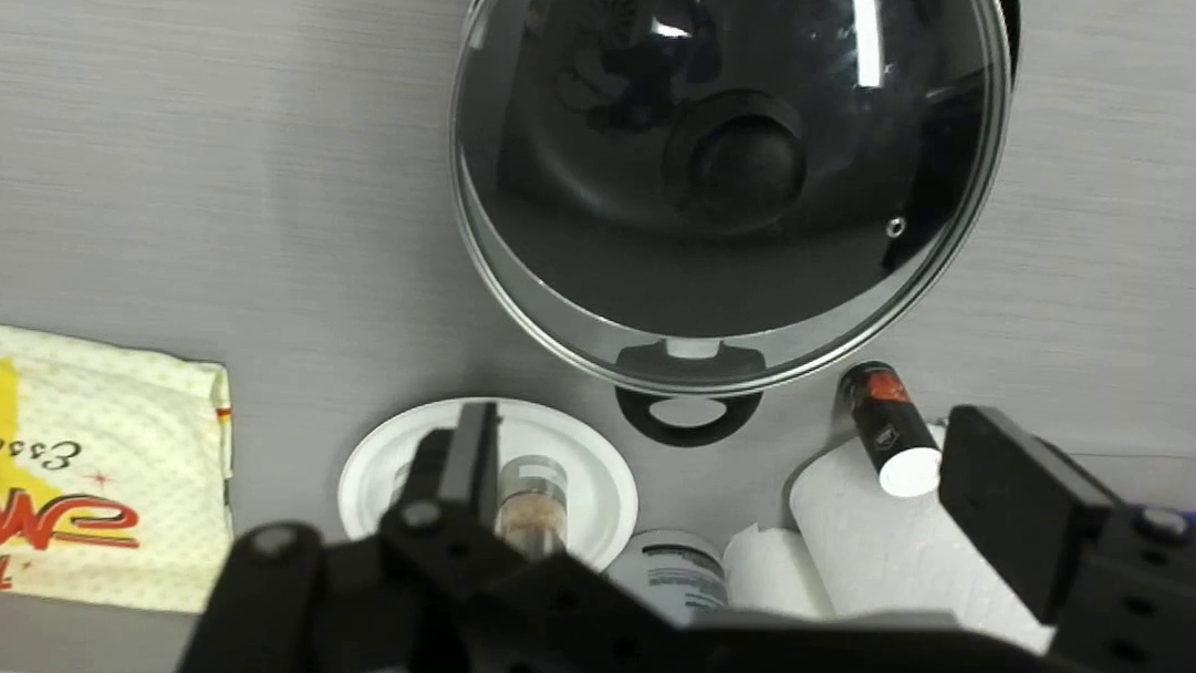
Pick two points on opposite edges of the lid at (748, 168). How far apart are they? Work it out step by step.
Real size ≈ 25.1 cm
Edge pixels: (451, 168), (997, 168)
Size in the image = 997 − 451 = 546 px
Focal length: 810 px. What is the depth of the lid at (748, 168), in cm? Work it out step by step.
Distance from the camera = focal length × real size ÷ size in the image = 810 × 25.1 ÷ 546 = 37.2 cm
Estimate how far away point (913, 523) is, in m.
0.524
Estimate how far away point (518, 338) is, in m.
0.576
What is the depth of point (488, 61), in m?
0.363
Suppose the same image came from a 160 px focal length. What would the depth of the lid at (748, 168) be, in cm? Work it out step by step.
Distance from the camera = focal length × real size ÷ size in the image = 160 × 25.1 ÷ 546 = 7.4 cm
